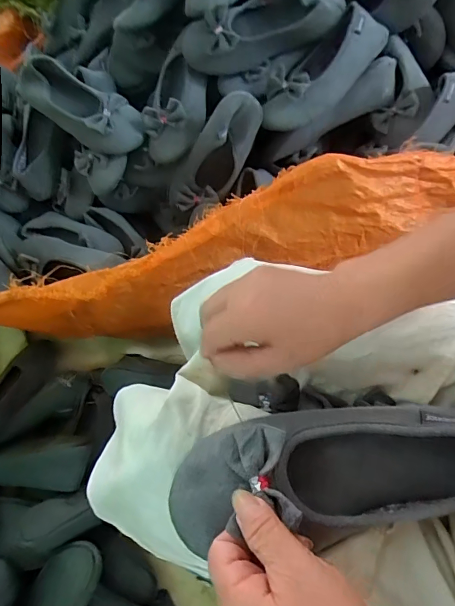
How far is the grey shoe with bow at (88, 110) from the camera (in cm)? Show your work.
Opposite edges: (24, 64), (139, 146)
Real size: about 23.8 cm
Size in the image = sqrt((139 - 24)^2 + (146 - 64)^2) = 141 px
Focal length: about 430 px
Depth = focal length * real size / size in the image = 430 * 23.8 / 141 = 72.6 cm
